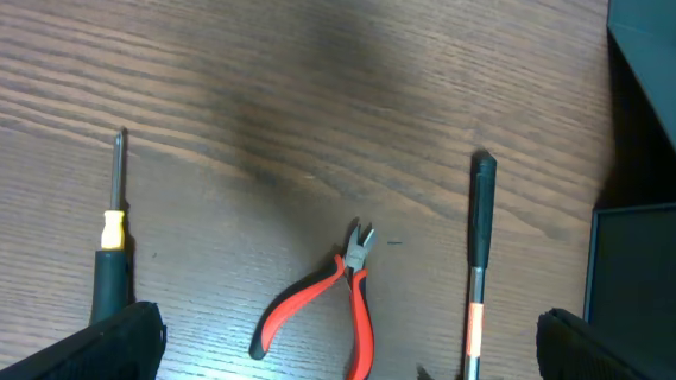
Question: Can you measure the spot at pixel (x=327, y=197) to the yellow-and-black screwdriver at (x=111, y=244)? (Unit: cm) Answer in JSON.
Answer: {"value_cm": 13.5}

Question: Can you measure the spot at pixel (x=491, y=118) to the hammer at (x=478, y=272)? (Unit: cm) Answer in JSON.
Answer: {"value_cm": 11.9}

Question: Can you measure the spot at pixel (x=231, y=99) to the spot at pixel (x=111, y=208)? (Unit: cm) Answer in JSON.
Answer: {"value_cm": 10.4}

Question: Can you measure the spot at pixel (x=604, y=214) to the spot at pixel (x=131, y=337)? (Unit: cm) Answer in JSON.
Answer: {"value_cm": 32.3}

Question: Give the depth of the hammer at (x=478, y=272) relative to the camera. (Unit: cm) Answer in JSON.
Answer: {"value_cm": 26.9}

